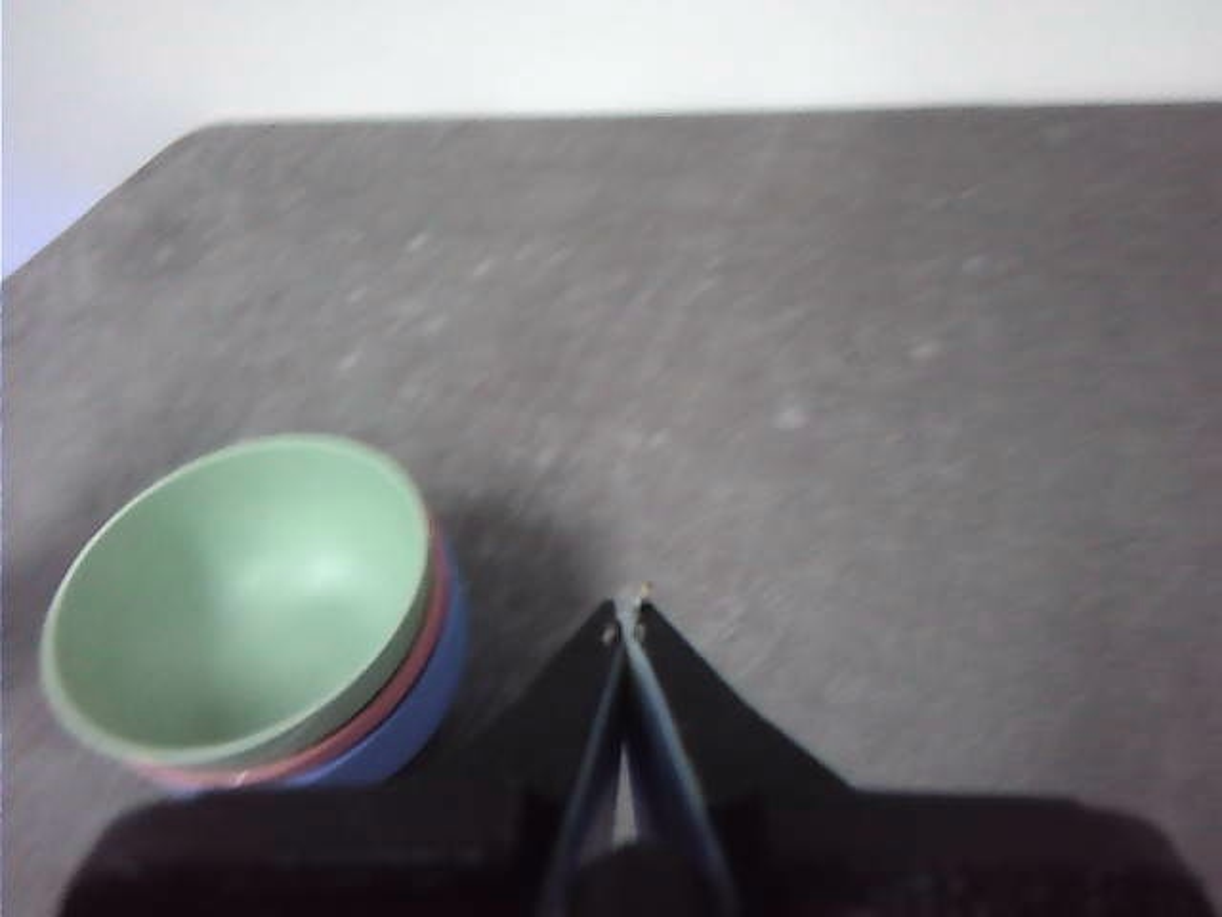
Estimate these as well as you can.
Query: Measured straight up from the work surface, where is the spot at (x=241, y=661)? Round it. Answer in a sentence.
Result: It's 3 cm up.
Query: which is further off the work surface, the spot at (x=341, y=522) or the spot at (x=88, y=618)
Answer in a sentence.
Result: It's the spot at (x=88, y=618).
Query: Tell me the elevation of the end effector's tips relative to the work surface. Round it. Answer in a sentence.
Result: The tips are 25 cm up.
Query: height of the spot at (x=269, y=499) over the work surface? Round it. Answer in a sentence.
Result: Its height is 8 cm.
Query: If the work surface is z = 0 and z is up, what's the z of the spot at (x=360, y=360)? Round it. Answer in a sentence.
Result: Its height is 0 cm.
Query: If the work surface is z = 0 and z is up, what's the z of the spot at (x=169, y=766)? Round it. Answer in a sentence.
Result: Its height is 10 cm.
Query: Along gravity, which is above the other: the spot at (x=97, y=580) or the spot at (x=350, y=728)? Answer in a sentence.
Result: The spot at (x=97, y=580) is higher.
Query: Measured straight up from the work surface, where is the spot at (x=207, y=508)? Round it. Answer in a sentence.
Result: Its height is 9 cm.
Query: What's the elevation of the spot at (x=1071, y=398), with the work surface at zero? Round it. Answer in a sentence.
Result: Its height is 0 cm.
